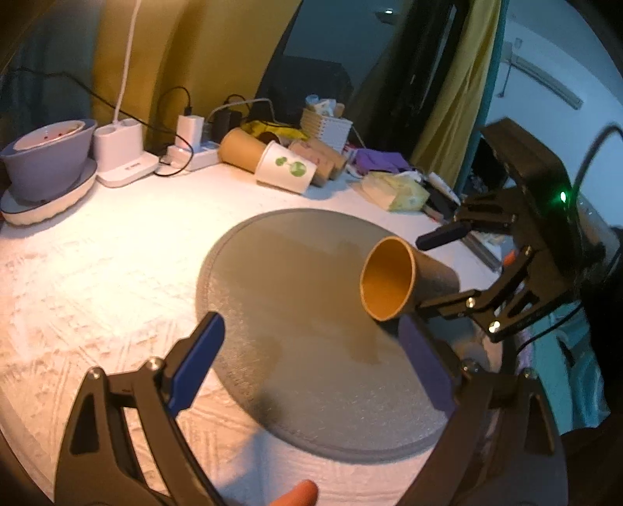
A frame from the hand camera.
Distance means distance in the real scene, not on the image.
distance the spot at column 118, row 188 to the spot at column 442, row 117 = 130.7 centimetres.
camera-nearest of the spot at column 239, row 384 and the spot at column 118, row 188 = The spot at column 239, row 384.
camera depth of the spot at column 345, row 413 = 13.7 centimetres.
